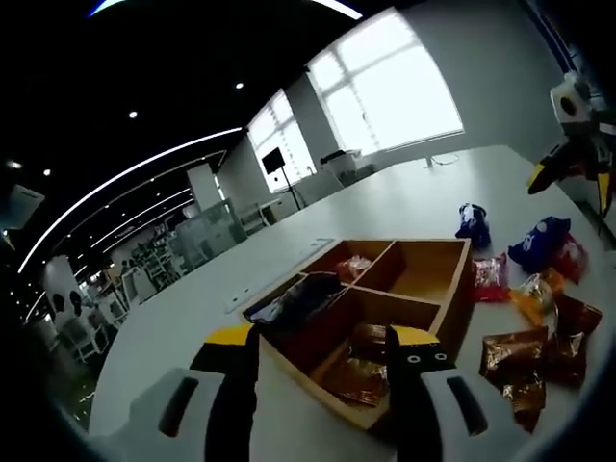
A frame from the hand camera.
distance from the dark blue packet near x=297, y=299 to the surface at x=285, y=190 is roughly 396.0 centimetres
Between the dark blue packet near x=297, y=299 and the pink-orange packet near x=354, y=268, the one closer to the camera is the dark blue packet.
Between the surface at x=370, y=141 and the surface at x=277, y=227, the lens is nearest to the surface at x=277, y=227.
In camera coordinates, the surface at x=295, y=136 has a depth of 321.8 centimetres.
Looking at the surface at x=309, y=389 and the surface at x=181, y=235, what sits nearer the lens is the surface at x=309, y=389.
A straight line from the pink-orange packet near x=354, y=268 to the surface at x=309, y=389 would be 17.5 centimetres long.
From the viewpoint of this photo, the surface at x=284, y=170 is 347.7 centimetres away.
